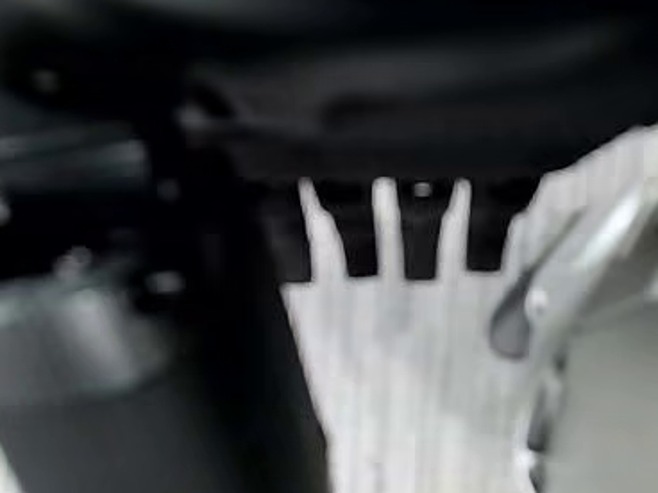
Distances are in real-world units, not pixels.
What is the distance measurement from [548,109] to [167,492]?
0.238 ft

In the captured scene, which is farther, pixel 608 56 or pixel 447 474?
pixel 447 474

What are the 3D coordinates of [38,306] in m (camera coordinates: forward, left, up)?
(0.072, 0.035, -0.008)

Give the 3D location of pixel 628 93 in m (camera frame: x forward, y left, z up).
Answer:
(0.068, -0.040, 0.021)

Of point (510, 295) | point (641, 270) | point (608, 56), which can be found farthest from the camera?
point (510, 295)

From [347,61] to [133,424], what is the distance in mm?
52

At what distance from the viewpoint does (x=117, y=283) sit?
0.072m

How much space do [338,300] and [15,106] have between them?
561mm

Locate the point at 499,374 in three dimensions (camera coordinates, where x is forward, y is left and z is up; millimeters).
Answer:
(582, -193, -145)

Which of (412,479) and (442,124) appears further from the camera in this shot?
(412,479)

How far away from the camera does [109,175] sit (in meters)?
0.077

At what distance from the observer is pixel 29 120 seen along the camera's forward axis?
0.076 meters

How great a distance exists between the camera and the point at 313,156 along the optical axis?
91mm

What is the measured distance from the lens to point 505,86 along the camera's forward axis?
0.070 metres

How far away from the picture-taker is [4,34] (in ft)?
0.236

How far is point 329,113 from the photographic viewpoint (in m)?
0.077

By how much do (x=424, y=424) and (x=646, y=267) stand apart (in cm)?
43.1

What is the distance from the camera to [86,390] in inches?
2.72

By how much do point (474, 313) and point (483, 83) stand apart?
54.6 centimetres

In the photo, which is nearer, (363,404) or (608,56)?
(608,56)

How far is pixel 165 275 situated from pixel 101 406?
17 mm

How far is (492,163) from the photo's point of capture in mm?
91

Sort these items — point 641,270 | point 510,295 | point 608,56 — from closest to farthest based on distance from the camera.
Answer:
point 608,56 < point 641,270 < point 510,295
